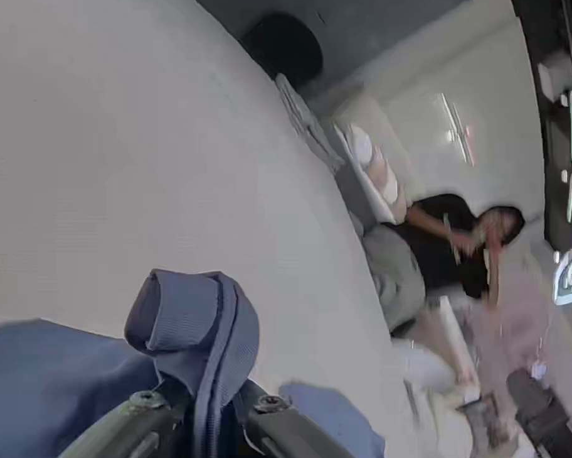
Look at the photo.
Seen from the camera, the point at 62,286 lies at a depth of 20 centimetres.
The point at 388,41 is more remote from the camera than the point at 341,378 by 238 centimetres.
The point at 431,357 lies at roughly 217 centimetres from the camera.
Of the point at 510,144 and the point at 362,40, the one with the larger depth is the point at 510,144.
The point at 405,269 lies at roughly 134 centimetres from the camera.
